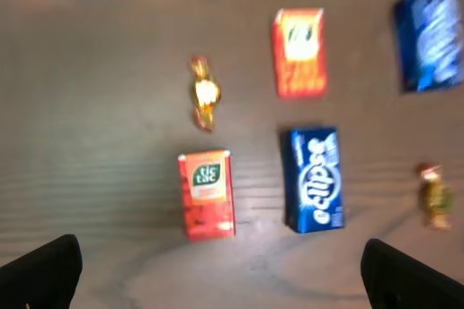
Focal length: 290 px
gripper to the orange candy box near x=206, y=194: go left or go right?
Left
What's the depth to the orange candy box near x=206, y=194? [centimeters] Roughly is fine. Spell it out.
Twenty-one centimetres
